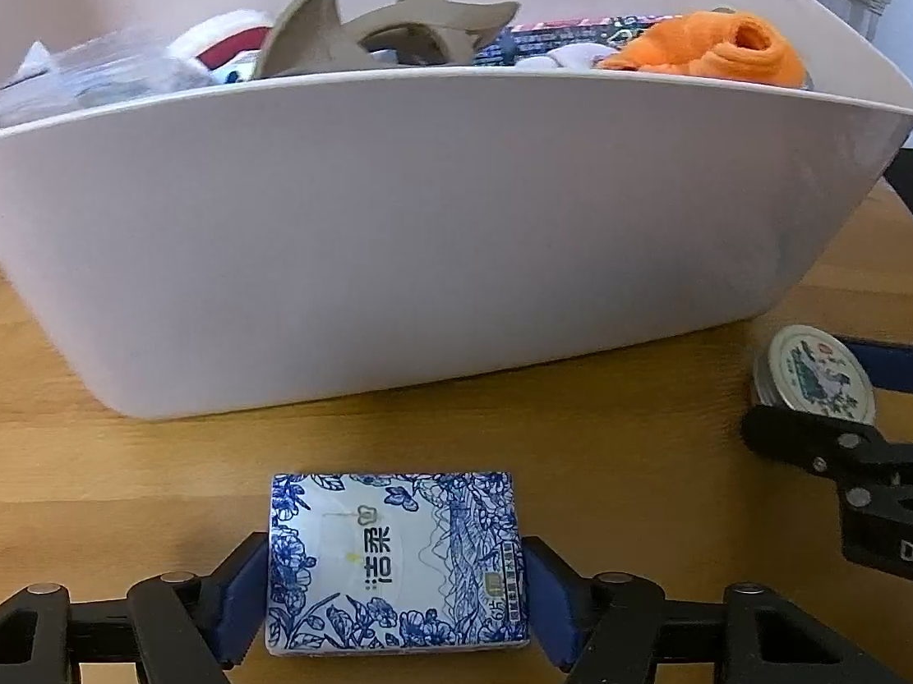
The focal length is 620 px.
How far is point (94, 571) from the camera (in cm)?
16.1
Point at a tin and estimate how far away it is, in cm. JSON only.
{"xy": [813, 367], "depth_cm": 17.9}
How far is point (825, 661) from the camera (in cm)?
6.7
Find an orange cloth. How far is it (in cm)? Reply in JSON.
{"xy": [712, 48], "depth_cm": 12.8}
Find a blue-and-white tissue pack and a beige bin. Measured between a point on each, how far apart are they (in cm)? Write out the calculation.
Blue-and-white tissue pack: pixel (396, 562), depth ≈ 13.4 cm
Beige bin: pixel (399, 244), depth ≈ 11.9 cm
Gap across the image ≈ 6.7 cm
Depth gap = 13.4 - 11.9 = 1.5 cm
Distance = √(gap across the image² + depth gap²) = √(6.7² + 1.5²) = 6.9 cm
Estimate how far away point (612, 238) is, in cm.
13.0
